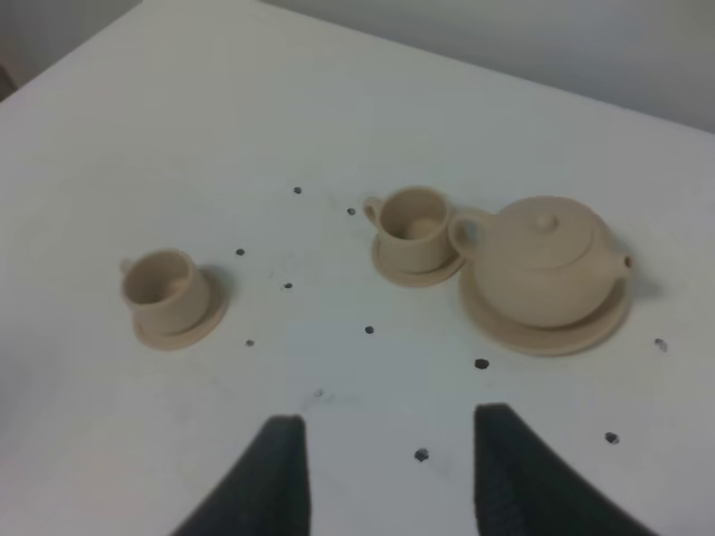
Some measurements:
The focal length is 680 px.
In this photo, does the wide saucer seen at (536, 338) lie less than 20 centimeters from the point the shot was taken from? No.
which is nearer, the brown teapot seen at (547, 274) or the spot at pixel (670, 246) The brown teapot seen at (547, 274).
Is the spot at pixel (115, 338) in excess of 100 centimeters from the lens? No.
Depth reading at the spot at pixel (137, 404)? 48 centimeters.
